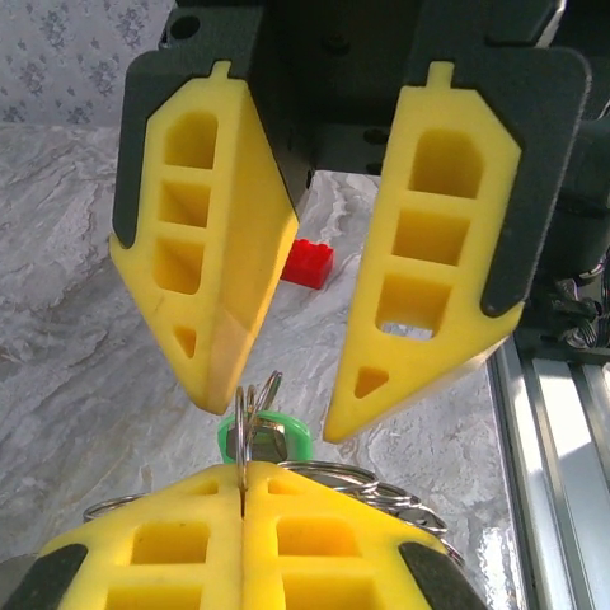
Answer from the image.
Relative to my fingers, the red block @ (309, 263) is on my right.
The gripper's remaining advance to be level with the red block @ (309, 263) is 30.0 cm.
